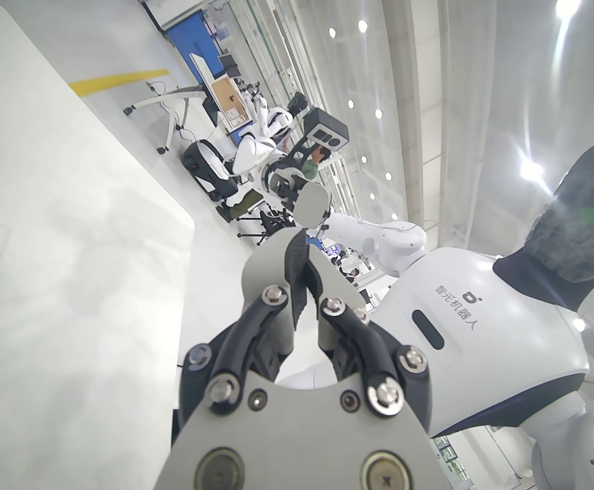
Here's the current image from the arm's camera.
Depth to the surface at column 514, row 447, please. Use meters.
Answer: 3.492 m.
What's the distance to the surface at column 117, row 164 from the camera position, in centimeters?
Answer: 46.2 cm.
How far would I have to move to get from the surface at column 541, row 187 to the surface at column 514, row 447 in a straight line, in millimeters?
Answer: 4628 mm.
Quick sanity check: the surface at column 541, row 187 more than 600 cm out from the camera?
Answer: No.
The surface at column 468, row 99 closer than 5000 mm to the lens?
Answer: Yes.
